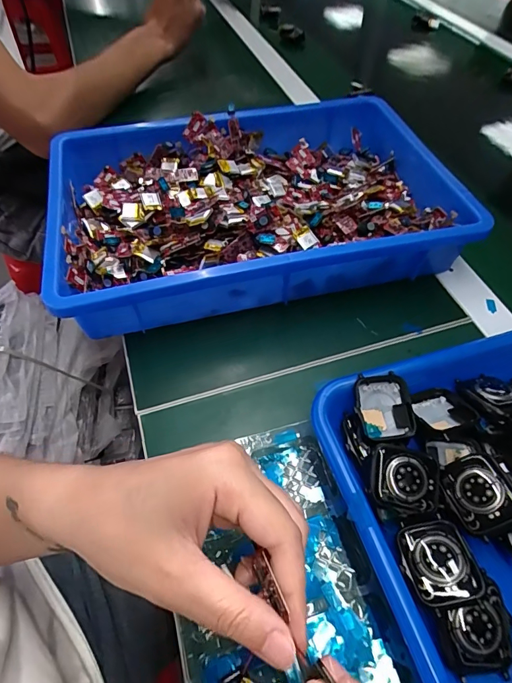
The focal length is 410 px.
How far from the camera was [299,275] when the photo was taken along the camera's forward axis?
33.0cm

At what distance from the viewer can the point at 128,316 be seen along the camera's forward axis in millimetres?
319

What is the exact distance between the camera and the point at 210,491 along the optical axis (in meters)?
0.17

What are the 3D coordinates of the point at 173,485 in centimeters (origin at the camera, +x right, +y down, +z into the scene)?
(-3.4, 6.0, 17.1)

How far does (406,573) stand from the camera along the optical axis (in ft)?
0.72

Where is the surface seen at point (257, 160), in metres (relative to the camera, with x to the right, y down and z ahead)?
(0.002, -0.203, 0.462)

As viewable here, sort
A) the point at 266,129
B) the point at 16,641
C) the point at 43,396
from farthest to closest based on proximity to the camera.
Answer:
the point at 43,396, the point at 266,129, the point at 16,641

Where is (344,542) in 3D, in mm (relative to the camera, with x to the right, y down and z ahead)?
(54, 124, 254)

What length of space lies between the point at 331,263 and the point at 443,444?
155mm

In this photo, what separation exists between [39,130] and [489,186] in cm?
133.7

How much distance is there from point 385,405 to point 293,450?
0.07 m

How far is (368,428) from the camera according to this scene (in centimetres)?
26.5

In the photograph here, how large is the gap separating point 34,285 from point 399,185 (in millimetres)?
916

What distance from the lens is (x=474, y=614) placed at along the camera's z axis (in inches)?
8.18

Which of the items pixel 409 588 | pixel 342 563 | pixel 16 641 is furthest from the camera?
pixel 16 641

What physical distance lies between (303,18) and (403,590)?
886 mm

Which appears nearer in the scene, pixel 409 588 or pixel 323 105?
pixel 409 588

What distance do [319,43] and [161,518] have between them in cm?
97.7

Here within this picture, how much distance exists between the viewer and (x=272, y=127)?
461 millimetres

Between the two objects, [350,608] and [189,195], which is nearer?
[350,608]

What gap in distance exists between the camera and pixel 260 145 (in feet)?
1.53

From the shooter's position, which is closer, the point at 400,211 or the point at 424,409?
the point at 424,409

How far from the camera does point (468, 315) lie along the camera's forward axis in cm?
36.6
